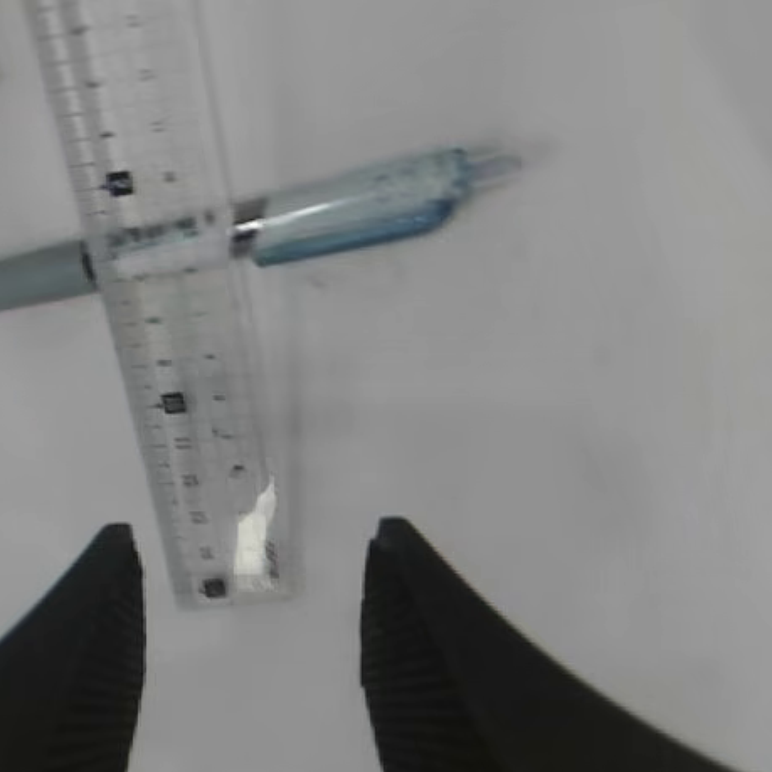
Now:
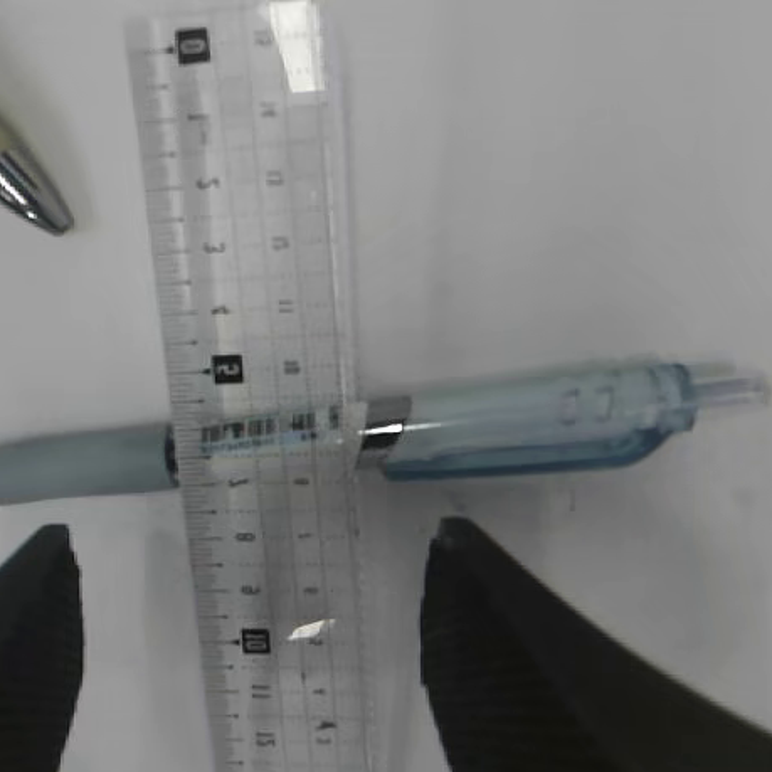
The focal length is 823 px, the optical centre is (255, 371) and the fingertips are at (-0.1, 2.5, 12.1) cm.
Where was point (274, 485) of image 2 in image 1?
[170, 276]
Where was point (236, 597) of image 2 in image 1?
[154, 370]
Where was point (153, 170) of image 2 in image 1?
[37, 23]
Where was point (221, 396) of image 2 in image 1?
[118, 206]
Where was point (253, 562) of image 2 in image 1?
[162, 340]
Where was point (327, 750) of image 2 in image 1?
[239, 484]
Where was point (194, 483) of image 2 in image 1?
[108, 280]
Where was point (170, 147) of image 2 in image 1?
[48, 4]
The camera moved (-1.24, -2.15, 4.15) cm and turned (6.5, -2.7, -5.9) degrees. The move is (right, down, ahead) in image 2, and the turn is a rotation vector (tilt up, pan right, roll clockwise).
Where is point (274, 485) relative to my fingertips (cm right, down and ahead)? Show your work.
In image 1: (170, 276)
Lens distortion: small
Corrected for the turn = (170, 276) rotated by (-6.5, 2.7, 5.9) degrees = (215, 364)
Shift in y = 364 - 485 = -121 px
Pixels from centre = 364 - 371 = -7 px
Depth = (focal length · move down - pixels from centre · move ahead) / shift = (823 · (-2.15) - (-7) · 4.15) / (-121) = (-1769.45 - (-29.05)) / (-121) = -1740.4 / (-121) = 14.4 cm
Right of the camera = (x - centre x) · depth / focal length = (274 - 255) · 14.4 / 823 = 0.3 cm
Down from the camera = (y - centre y) · depth / focal length = (485 - 371) · 14.4 / 823 = 2.0 cm
Offset = (right, down, depth) - fingertips = (0.3, 2.0, 14.4) - (-0.1, 2.5, 12.1) = (0.4, -0.5, 2.3) cm
Is that point where the fingertips would close? no
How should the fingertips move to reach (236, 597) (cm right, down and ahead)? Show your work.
In image 1: (154, 370)
Lens distortion: small
Corrected for the turn = (154, 370) rotated by (-6.5, 2.7, 5.9) degrees = (189, 455)
Shift in y = 455 - 597 = -142 px
Pixels from centre = 455 - 371 = 84 px
Depth = (focal length · move down - pixels from centre · move ahead) / shift = (823 · (-2.15) - 84 · 4.15) / (-142) = (-1769.45 - 348.6) / (-142) = -2118.05 / (-142) = 14.9 cm
Right of the camera = (x - centre x) · depth / focal length = (236 - 255) · 14.9 / 823 = -0.3 cm
Down from the camera = (y - centre y) · depth / focal length = (597 - 371) · 14.9 / 823 = 4.1 cm
Offset = (right, down, depth) - fingertips = (-0.3, 4.1, 14.9) - (-0.1, 2.5, 12.1) = (-0.2, 1.6, 2.8) cm
Is that point where the fingertips would close? no
